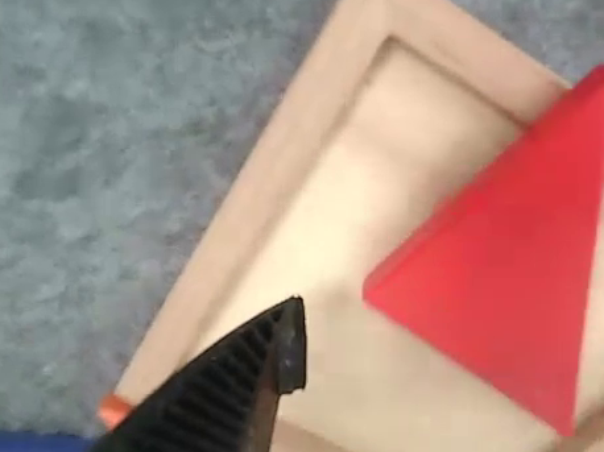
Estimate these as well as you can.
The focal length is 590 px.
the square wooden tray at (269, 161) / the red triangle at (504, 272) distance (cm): 5.6
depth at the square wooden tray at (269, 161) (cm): 13.0
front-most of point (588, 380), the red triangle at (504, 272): red triangle at (504, 272)
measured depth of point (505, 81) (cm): 11.5
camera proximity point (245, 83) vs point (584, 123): point (584, 123)
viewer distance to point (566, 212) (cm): 11.7
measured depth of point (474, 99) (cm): 12.3
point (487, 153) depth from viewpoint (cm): 12.9
